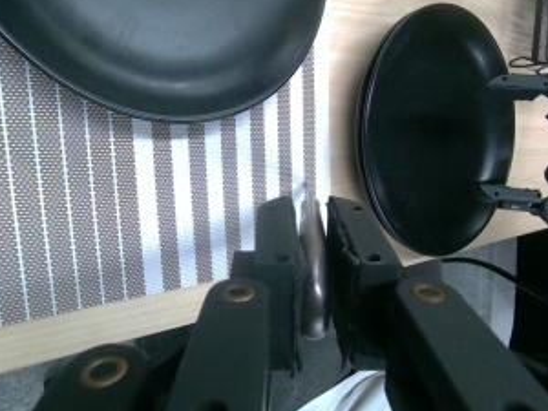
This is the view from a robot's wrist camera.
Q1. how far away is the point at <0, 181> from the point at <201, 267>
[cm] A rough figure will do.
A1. 12

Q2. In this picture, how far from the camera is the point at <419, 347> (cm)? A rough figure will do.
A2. 6

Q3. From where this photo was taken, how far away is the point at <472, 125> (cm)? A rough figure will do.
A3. 39

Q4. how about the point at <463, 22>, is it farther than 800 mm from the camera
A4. no

